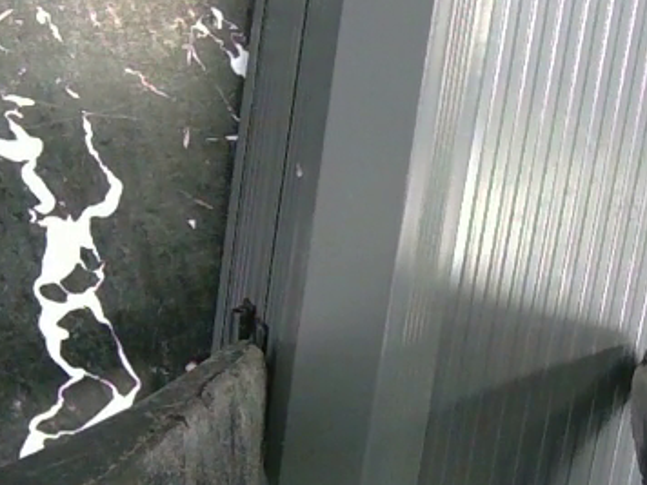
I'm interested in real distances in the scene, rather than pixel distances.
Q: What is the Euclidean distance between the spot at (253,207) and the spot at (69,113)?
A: 2.2 inches.
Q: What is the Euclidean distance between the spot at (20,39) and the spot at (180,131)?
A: 1.6 inches.
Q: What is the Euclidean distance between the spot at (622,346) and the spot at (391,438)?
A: 1.9 inches.
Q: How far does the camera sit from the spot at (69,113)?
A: 7.9 inches.
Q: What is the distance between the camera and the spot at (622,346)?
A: 5.5 inches.
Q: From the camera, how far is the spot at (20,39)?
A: 7.7 inches.
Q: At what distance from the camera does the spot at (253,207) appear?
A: 7.0 inches.
